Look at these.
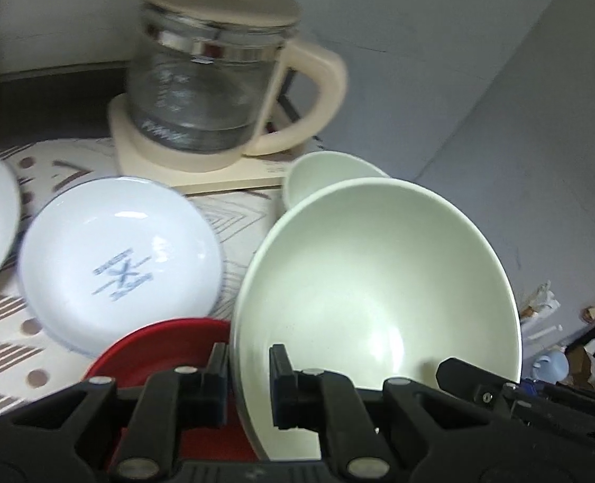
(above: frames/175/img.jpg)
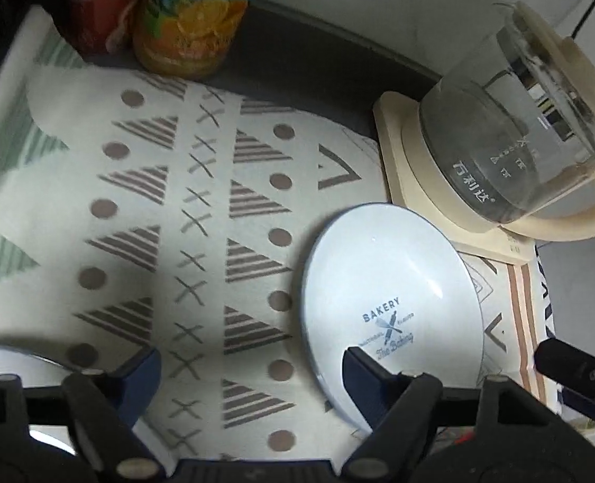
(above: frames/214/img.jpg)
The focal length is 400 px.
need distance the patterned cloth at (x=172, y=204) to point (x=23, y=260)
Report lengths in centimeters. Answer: 10.5 centimetres
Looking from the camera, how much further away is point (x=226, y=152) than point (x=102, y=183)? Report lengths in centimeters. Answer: 5.4 centimetres
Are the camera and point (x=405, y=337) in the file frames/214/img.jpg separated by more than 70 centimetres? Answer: No
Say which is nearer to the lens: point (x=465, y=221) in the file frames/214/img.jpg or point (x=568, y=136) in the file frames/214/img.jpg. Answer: Point (x=568, y=136) in the file frames/214/img.jpg
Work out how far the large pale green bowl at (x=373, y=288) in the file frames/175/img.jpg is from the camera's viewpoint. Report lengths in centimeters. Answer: 21.6 centimetres
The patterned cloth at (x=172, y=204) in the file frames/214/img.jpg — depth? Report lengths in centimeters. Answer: 25.2 centimetres
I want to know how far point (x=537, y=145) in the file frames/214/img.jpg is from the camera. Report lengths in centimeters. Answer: 25.1 centimetres
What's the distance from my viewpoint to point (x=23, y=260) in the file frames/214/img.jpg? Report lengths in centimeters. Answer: 19.3 centimetres
